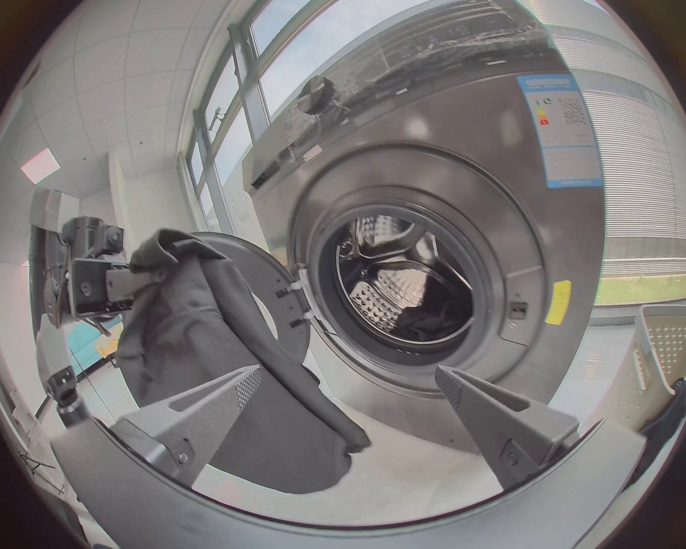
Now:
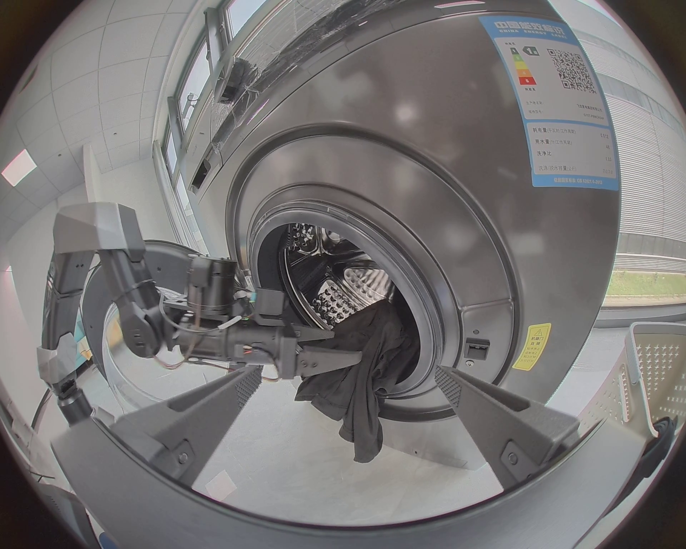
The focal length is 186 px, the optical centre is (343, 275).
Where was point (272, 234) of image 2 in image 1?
[340, 228]
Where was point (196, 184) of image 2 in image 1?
[255, 186]
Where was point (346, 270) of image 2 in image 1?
[380, 272]
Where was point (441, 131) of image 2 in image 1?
[490, 152]
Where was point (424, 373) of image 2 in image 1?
[477, 338]
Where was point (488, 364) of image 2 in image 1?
[527, 323]
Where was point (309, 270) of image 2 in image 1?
[349, 271]
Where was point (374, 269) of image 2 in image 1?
[406, 270]
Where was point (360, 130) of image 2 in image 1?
[434, 148]
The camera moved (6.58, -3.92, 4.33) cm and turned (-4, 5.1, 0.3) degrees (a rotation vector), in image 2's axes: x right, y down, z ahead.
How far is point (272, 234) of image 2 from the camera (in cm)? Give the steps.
In image 1: (340, 228)
Lens distortion: small
Without the rotation = (340, 228) rotated by (4, -5.1, -0.3) degrees = (323, 214)
Disparity in x = 323 - 272 = 51 px
Pixels from centre = 323 - 343 = -20 px
Depth = (focal length * move right - pixels from centre * move ahead) / disparity = (186 * 6.58 - (-20) * 4.33) / 51 = (1223.88 - (-86.6)) / 51 = 1310.48 / 51 = 25.7 cm
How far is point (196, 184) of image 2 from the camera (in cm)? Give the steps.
In image 1: (255, 186)
Lens distortion: too large to triangulate
Estimated depth ≈ 28.8 cm
